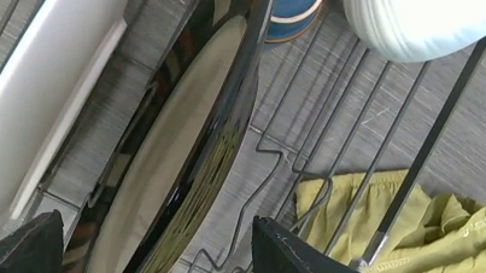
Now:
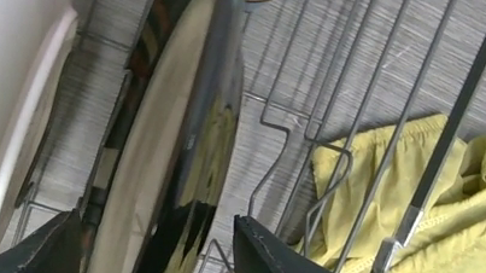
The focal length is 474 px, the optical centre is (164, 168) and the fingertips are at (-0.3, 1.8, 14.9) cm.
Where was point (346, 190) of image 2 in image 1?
[323, 221]
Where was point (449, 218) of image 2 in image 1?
[410, 261]
